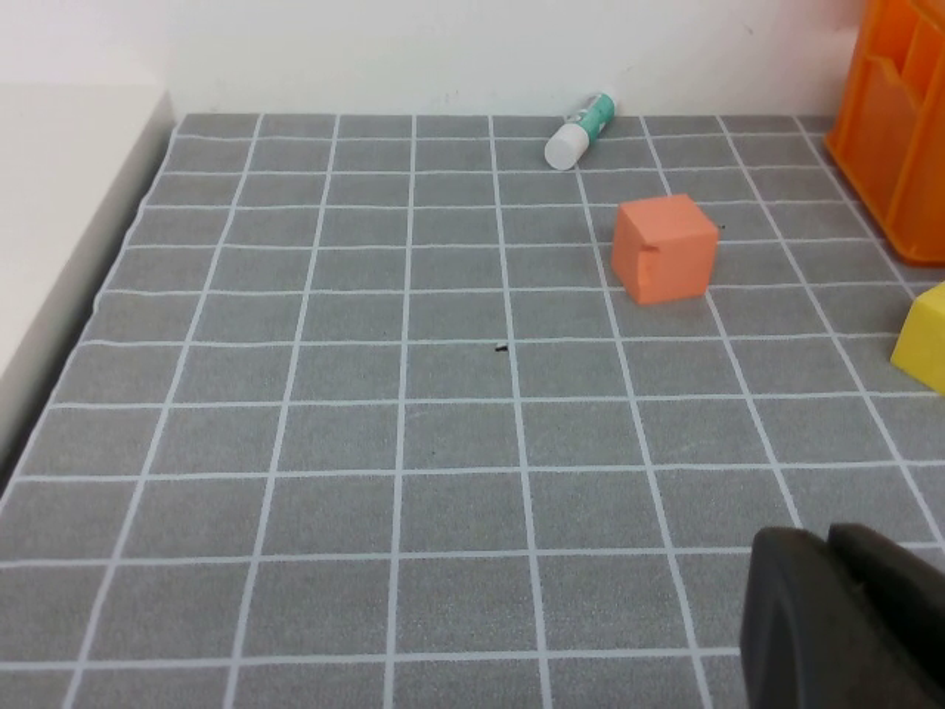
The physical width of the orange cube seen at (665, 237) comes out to 51 millimeters.
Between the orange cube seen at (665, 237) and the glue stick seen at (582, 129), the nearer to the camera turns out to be the orange cube.
